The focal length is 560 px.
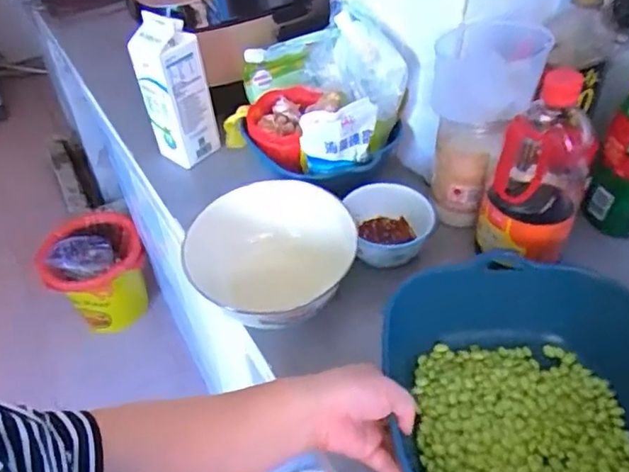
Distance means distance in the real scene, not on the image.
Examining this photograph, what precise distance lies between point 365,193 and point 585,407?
13.18 inches

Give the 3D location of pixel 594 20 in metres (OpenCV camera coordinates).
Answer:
(0.323, -0.250, 0.642)

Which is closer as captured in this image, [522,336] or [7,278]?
[522,336]

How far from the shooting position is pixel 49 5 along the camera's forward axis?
4.102 feet

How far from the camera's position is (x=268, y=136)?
74.9 cm

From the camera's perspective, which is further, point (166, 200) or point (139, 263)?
point (139, 263)

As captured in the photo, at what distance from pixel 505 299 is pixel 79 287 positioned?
1064mm

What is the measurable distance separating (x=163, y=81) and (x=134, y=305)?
0.848 metres

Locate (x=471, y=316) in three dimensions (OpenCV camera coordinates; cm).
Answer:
(16.3, 8.3, 59.5)

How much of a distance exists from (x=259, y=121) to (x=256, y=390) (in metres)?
0.447

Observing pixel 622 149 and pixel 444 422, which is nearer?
pixel 444 422

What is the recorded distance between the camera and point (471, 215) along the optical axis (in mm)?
718

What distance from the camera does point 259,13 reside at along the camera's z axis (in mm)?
814

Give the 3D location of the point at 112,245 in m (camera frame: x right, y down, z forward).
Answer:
(-0.541, 0.025, 1.467)

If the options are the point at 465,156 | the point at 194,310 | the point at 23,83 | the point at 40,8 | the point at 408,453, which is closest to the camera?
the point at 408,453

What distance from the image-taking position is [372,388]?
0.459 m

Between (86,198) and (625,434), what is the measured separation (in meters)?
1.589

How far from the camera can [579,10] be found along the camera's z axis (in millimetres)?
640

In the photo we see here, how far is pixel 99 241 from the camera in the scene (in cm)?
142.0

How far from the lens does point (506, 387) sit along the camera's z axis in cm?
56.6

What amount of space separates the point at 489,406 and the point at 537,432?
47 millimetres

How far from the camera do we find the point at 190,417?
416 mm

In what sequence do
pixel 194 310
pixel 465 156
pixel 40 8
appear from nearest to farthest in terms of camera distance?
pixel 465 156 < pixel 194 310 < pixel 40 8
